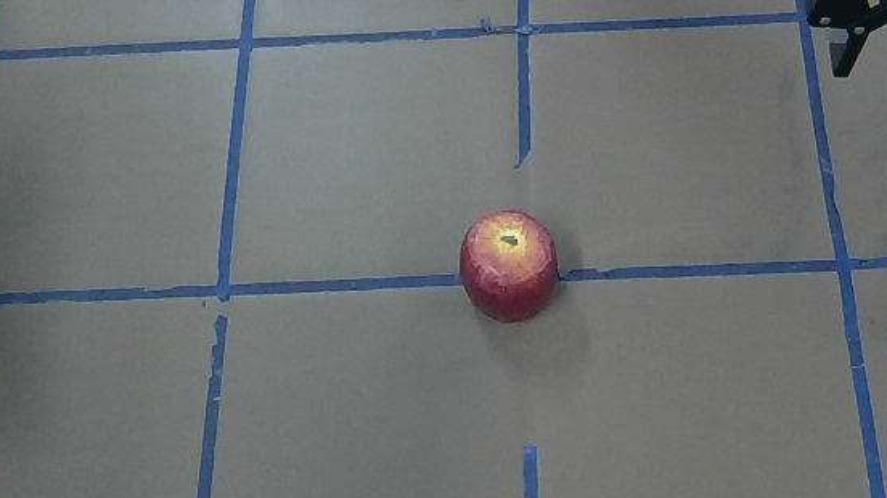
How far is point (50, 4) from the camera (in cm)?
103.1
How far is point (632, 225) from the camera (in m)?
0.896
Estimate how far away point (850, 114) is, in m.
0.932
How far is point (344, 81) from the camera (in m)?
0.972
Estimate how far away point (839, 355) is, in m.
0.841
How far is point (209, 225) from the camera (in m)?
0.916
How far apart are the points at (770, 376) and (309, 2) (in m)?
0.521
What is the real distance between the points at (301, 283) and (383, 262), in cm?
6.7
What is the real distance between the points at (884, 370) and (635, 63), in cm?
32.9
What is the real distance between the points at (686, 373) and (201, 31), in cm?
52.4
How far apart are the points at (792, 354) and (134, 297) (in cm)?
51.8
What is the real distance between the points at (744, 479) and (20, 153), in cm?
65.3
